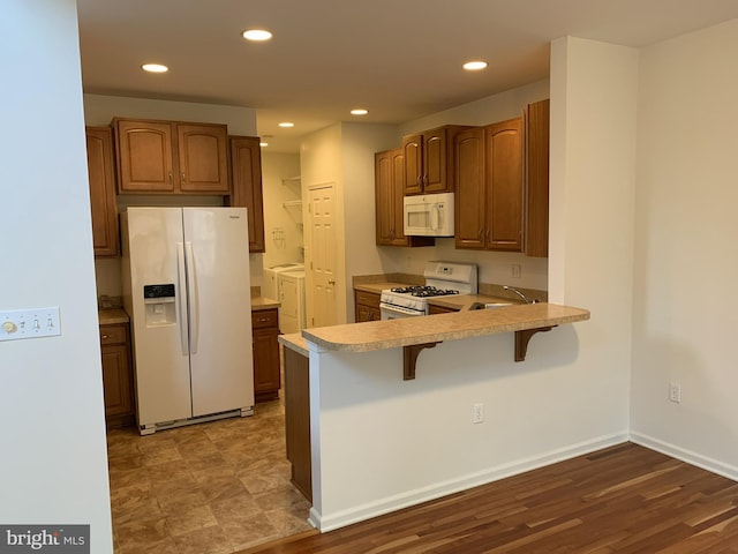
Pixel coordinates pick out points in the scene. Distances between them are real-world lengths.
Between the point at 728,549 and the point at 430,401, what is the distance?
4.89ft

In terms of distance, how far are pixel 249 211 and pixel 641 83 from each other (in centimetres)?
312

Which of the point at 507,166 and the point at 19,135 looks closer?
the point at 19,135

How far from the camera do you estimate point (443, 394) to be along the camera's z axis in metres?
3.09

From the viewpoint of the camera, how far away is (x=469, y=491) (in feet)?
10.4

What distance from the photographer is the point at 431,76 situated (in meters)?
4.06

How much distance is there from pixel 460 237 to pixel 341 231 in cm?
161

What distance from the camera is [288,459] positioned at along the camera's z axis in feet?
11.1

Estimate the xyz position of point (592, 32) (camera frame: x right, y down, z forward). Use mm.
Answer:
(1258, -1375, 3197)

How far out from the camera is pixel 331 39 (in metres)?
3.16

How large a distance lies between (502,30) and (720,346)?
2.17 m

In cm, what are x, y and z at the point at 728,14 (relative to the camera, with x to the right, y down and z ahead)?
(185, -135, 293)

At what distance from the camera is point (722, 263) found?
319 centimetres

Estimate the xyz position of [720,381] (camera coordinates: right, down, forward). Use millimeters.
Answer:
(2021, 601, 3264)

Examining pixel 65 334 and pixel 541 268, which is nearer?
pixel 65 334

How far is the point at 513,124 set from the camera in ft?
13.5

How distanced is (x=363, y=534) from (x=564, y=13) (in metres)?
2.78

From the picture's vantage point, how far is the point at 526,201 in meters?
3.75

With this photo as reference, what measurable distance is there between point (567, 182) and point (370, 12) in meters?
1.49

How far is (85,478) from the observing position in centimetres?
223

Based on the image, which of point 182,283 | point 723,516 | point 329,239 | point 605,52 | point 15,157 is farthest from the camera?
point 329,239

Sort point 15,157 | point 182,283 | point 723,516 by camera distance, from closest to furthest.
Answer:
point 15,157
point 723,516
point 182,283
